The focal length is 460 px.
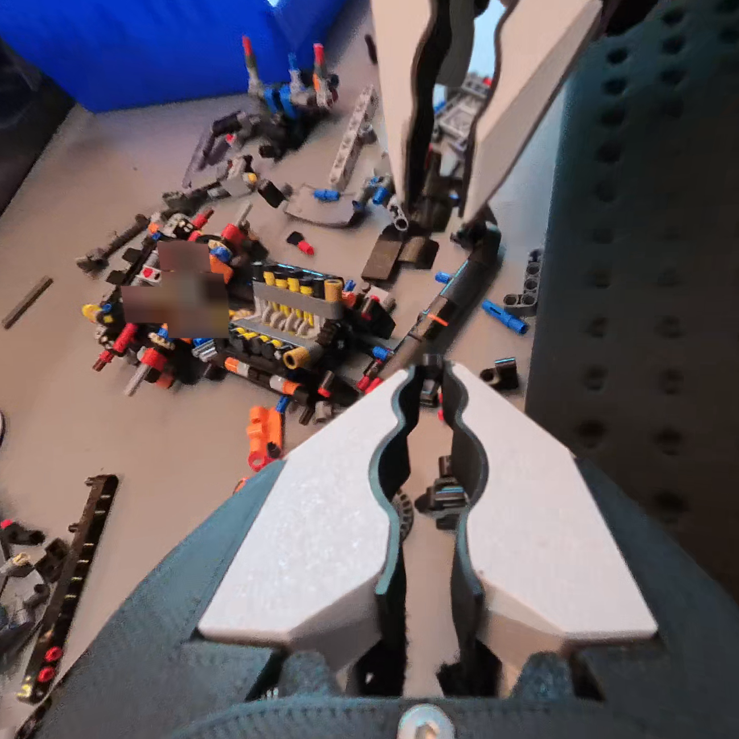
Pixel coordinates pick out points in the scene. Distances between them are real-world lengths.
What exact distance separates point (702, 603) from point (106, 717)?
80 mm

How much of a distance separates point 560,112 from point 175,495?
0.931 ft

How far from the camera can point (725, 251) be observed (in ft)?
0.508

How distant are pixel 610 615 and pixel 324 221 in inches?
10.38

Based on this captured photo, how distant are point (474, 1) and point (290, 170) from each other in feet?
0.593

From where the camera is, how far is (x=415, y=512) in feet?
0.585

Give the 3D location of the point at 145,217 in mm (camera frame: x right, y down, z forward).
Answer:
(-155, -104, 368)

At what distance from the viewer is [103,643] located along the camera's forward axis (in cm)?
6.4

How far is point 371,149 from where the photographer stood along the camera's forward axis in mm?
308

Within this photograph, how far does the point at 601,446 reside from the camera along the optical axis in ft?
0.459

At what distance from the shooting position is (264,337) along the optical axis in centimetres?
21.7

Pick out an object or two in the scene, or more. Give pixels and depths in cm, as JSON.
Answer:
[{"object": "small black connector", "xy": [430, 363], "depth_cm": 13.5}, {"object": "long holed black beam", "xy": [73, 569], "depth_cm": 23.1}]

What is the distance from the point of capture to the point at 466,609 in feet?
0.222

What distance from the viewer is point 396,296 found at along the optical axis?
23.9 centimetres

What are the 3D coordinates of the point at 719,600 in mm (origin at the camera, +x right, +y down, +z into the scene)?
(51, 34, 57)
